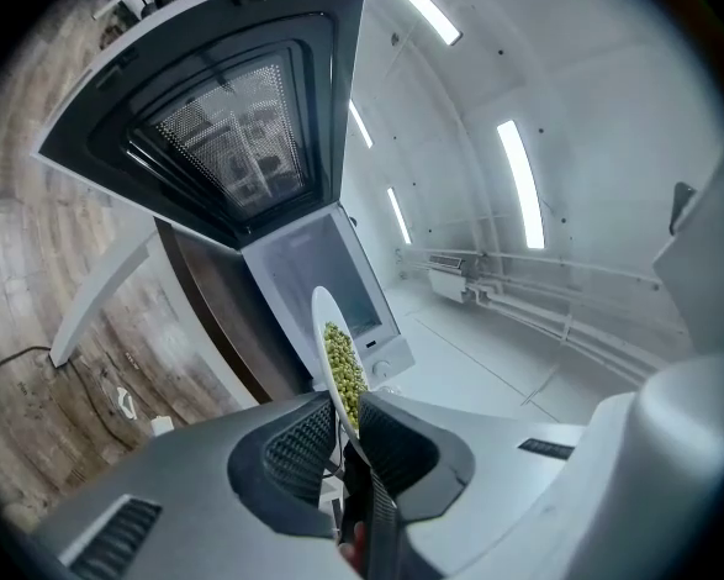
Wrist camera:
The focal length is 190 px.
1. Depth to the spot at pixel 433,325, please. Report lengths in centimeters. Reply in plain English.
304 centimetres from the camera.
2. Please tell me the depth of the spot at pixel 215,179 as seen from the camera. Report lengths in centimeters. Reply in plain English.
16 centimetres from the camera.
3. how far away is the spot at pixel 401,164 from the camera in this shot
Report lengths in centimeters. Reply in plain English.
Somewhere near 354 centimetres.
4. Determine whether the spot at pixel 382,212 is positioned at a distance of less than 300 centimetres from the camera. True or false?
False
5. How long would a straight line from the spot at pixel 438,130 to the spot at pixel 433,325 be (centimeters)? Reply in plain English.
I'd say 323 centimetres.
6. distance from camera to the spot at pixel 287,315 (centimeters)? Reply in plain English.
The depth is 38 centimetres.
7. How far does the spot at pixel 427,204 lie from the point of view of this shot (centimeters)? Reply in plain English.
I'd say 349 centimetres.
